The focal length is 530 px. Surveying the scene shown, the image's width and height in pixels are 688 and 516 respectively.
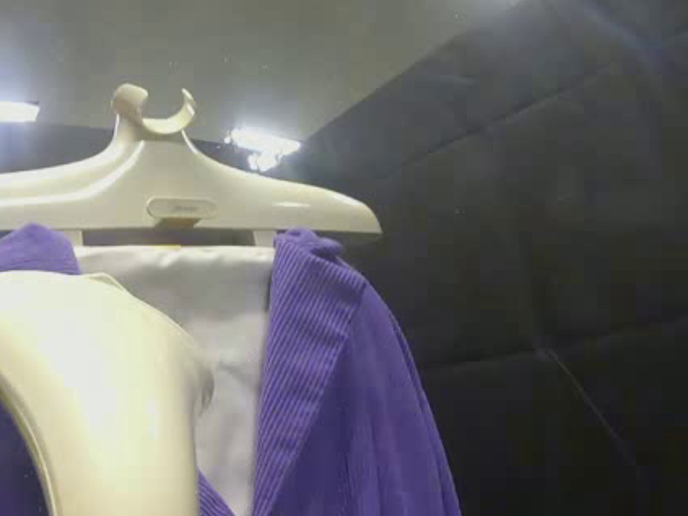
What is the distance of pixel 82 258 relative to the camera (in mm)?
294

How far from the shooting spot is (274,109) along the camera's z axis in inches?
128.83

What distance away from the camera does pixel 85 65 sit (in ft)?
7.706

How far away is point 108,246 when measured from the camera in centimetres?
32.3

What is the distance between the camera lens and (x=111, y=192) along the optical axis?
1.134ft

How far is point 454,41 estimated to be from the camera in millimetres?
959

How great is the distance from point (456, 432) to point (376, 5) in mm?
2379

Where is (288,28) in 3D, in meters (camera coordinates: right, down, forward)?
(-0.163, -1.334, 2.505)

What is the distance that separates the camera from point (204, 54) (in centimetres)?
255.8

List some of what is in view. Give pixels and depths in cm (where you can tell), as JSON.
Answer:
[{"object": "hanger", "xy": [132, 192]}, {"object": "plain white panel", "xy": [213, 323], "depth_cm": 32.6}, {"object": "purple corduroy-ribbed jacket", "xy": [360, 469], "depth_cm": 31.8}, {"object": "garment steamer", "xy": [116, 502]}]

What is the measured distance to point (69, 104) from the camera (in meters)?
2.616

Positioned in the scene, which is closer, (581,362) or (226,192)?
(226,192)

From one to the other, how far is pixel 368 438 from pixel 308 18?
8.542 feet

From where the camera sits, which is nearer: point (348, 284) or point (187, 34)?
point (348, 284)

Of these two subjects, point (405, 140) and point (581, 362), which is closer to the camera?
point (581, 362)

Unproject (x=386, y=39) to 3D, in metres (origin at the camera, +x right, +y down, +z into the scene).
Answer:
(0.341, -1.354, 2.736)

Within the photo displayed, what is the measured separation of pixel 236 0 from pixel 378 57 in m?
0.956

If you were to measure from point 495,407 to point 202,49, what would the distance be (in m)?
2.451
